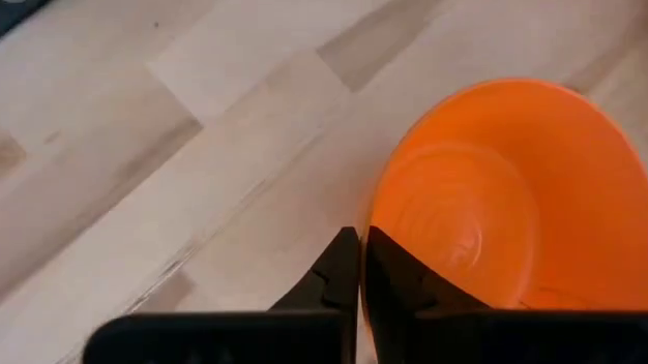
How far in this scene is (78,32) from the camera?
0.166 m

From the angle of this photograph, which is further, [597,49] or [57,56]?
[597,49]

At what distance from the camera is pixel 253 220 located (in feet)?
0.570

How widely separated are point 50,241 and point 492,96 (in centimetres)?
20.8

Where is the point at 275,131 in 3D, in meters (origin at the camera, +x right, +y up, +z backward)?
(-0.025, 0.026, -0.176)

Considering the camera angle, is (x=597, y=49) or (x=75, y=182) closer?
(x=75, y=182)

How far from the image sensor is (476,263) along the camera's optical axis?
0.144m

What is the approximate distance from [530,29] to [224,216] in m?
0.203

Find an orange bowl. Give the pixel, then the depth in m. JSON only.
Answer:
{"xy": [509, 192], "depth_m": 0.146}

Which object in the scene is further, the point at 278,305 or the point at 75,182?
the point at 75,182

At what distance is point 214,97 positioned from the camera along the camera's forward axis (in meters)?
0.173

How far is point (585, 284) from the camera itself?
0.444 ft

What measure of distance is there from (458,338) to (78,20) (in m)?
0.210

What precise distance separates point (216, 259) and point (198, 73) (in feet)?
0.311

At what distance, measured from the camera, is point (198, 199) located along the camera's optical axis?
6.77 inches

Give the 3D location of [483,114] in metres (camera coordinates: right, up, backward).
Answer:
(0.063, 0.027, -0.130)

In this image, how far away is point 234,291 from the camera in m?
0.172

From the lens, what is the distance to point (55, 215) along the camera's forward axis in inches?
6.46
